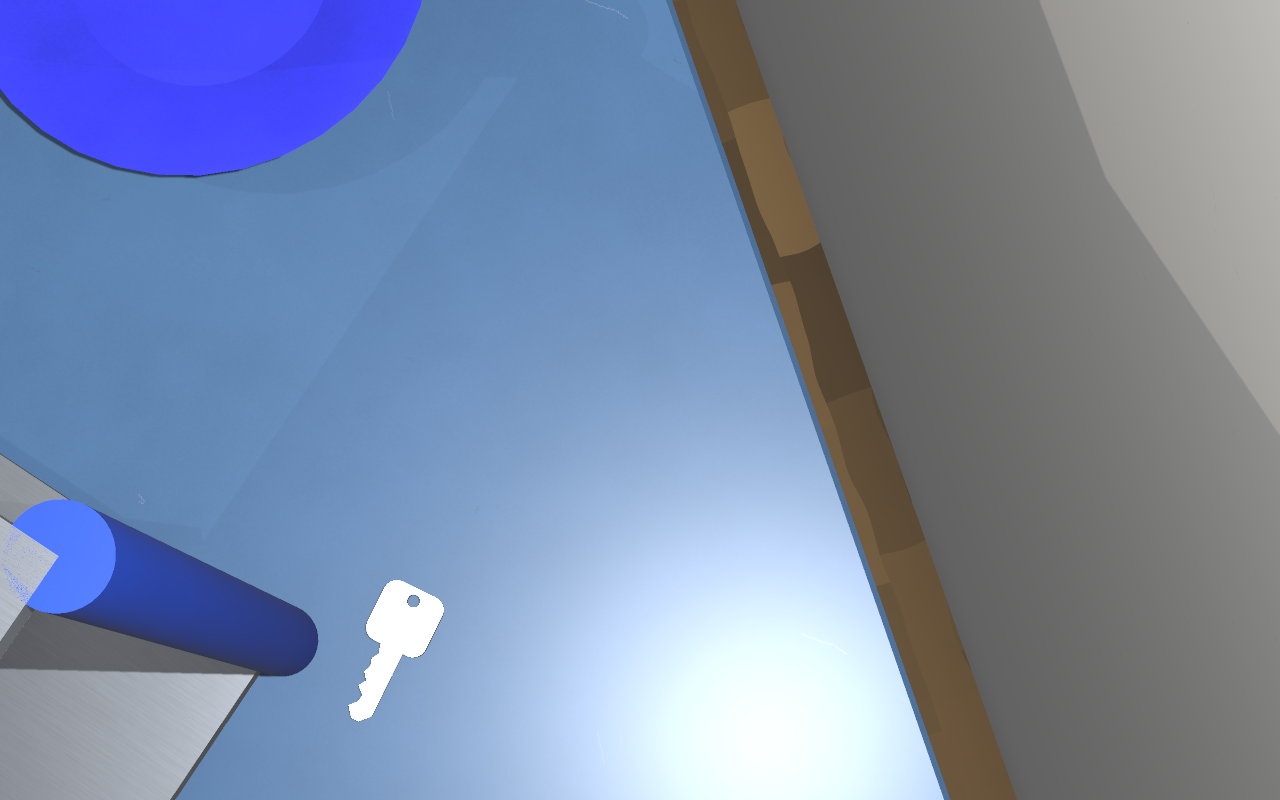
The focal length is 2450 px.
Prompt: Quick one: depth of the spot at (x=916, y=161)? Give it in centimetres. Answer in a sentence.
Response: The camera is 121.5 cm from the spot at (x=916, y=161).

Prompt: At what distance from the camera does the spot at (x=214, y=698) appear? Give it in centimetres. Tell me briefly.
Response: Close to 73.3 cm.

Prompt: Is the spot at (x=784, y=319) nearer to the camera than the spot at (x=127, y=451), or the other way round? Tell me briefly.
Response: the spot at (x=127, y=451)

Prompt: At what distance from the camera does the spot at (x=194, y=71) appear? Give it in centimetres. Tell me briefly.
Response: Roughly 76.8 cm from the viewpoint.

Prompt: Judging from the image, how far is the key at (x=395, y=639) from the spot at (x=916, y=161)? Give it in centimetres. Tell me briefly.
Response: Just about 55.3 cm.

